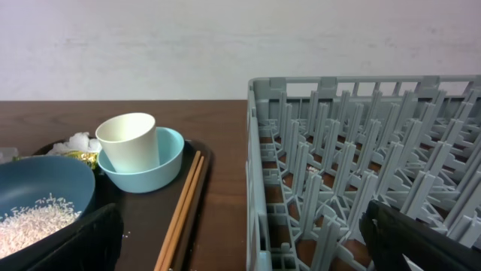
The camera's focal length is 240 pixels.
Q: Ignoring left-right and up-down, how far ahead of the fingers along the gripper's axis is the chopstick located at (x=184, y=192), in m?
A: Around 0.198 m.
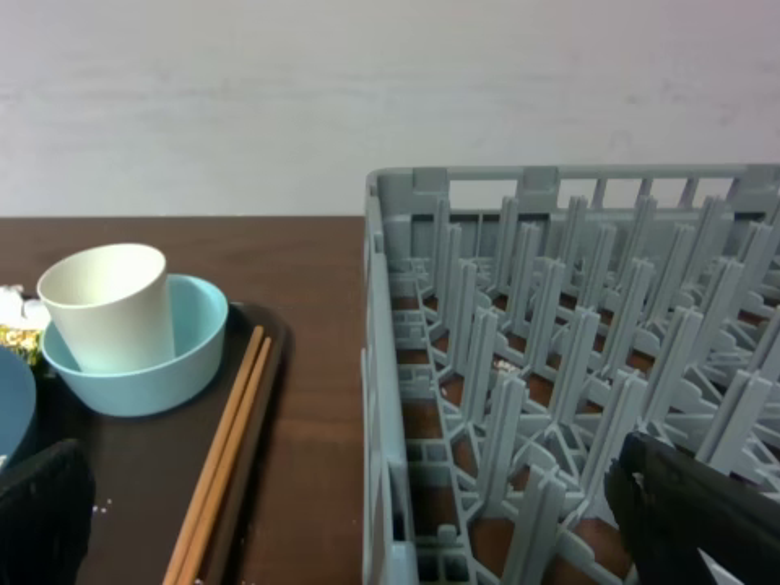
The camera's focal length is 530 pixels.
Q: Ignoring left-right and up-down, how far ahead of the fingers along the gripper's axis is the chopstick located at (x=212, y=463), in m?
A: Around 0.159 m.
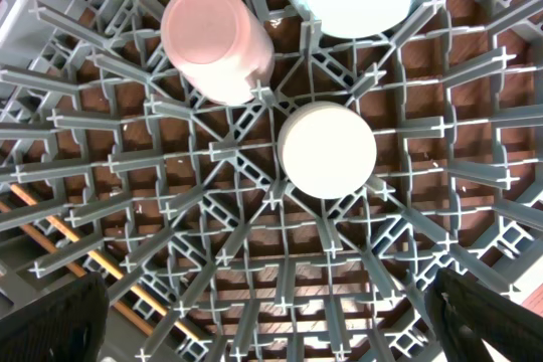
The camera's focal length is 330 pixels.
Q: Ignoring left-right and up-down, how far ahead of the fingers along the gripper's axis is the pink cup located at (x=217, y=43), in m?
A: Around 0.137 m.
